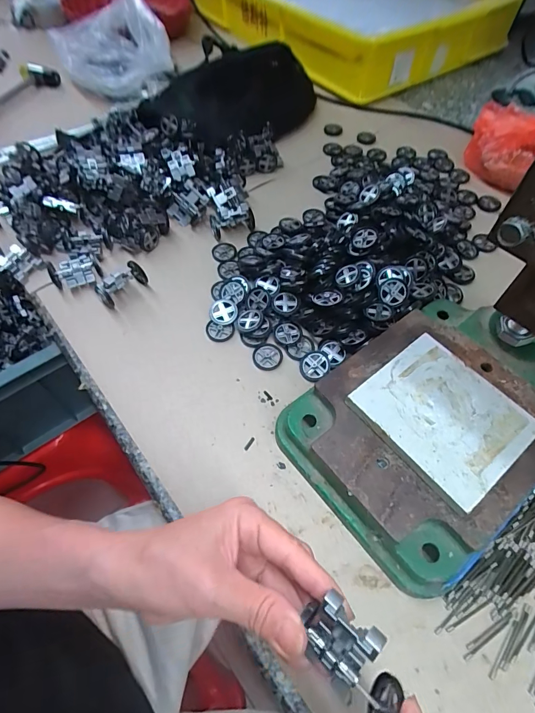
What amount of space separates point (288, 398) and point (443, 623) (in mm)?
193

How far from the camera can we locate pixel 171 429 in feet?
1.068

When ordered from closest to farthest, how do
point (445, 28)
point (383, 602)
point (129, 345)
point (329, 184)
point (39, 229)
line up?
point (383, 602), point (129, 345), point (39, 229), point (329, 184), point (445, 28)

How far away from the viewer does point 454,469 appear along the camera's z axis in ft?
0.846

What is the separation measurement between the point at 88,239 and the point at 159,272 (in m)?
0.087

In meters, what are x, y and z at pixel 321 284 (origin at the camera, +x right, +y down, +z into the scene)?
(0.053, -0.071, 0.379)

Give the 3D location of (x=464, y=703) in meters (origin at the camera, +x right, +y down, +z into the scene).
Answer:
(0.120, 0.212, 0.234)

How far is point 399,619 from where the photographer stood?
10.11 inches

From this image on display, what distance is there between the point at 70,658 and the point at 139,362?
240 mm

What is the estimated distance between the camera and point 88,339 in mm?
378

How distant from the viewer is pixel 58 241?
0.423 metres

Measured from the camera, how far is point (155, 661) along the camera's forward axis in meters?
0.394

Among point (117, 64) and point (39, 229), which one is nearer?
point (39, 229)

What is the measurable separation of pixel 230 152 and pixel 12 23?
0.703m

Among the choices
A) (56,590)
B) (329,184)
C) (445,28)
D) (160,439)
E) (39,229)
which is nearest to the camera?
(56,590)

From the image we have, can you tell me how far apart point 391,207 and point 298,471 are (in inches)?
12.21

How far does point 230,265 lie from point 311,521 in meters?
0.271

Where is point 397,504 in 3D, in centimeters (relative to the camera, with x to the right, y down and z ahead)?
(8.7, 9.9, 25.7)

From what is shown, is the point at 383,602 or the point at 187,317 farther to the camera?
the point at 187,317

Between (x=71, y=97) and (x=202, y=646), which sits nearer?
(x=202, y=646)

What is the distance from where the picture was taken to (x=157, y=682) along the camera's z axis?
38.8cm

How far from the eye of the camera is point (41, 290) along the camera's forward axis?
1.312 feet

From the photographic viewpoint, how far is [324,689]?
237 millimetres
